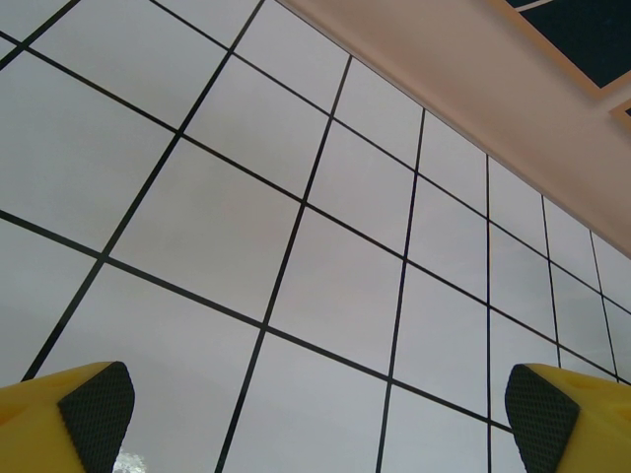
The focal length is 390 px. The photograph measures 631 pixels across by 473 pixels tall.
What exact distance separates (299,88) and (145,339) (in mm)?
243

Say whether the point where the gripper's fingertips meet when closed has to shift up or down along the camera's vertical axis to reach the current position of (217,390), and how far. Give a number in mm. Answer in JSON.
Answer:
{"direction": "down", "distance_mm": 49}

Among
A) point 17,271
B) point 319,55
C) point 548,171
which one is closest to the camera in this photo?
point 17,271

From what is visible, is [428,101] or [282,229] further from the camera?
[428,101]

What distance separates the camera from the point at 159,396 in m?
0.198

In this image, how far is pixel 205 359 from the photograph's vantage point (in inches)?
8.53

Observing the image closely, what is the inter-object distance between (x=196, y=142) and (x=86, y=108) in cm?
6.8

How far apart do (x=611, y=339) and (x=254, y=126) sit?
46.1 cm

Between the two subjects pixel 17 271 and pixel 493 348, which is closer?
pixel 17 271

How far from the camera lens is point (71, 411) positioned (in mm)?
73

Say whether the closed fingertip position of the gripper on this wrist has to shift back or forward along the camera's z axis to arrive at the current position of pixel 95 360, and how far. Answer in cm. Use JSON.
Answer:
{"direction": "forward", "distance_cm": 9.7}

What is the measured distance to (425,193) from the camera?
0.373 meters

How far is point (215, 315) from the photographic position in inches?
9.01

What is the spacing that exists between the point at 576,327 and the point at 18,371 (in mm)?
482

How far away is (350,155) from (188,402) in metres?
0.232

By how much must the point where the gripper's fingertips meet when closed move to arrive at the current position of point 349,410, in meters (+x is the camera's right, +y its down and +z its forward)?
(0.021, 0.075, 0.154)

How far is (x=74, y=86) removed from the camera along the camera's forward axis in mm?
240

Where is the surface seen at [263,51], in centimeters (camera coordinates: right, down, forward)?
(-4.3, -16.3, 33.8)

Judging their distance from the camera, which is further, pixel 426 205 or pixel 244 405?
pixel 426 205

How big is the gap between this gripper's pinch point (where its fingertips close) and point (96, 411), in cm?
4.9

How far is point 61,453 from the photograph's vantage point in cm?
7.1

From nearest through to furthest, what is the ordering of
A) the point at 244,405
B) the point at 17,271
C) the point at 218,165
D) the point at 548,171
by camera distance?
1. the point at 17,271
2. the point at 244,405
3. the point at 218,165
4. the point at 548,171

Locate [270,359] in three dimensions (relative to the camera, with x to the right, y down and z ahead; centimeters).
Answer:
(-2.6, 7.3, 23.5)

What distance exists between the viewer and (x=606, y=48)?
37.8cm

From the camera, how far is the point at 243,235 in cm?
25.9

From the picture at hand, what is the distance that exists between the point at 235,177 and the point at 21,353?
0.157m

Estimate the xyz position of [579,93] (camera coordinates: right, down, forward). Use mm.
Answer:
(287, -158, 417)
